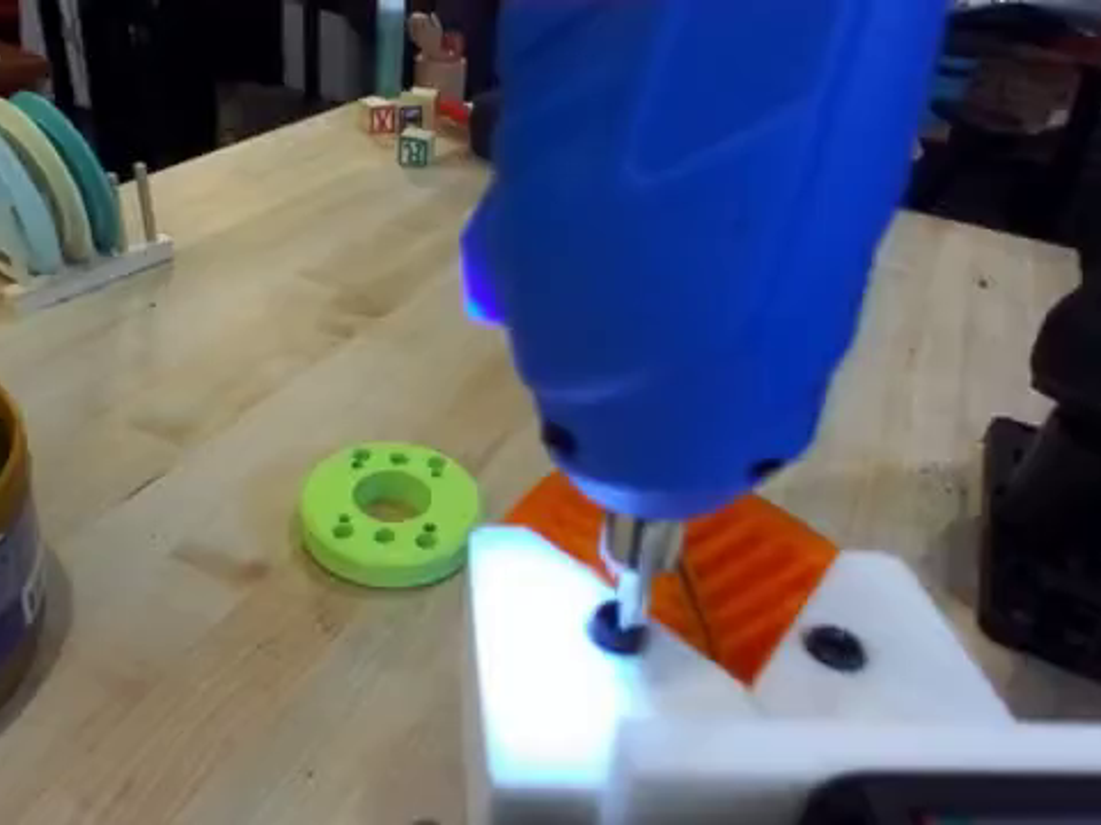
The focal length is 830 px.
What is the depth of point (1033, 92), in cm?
162.0
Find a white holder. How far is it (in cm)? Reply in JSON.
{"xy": [30, 289], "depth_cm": 55.4}
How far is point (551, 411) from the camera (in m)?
0.101
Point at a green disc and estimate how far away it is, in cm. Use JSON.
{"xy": [391, 496], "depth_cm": 42.1}
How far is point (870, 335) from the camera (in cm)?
62.4
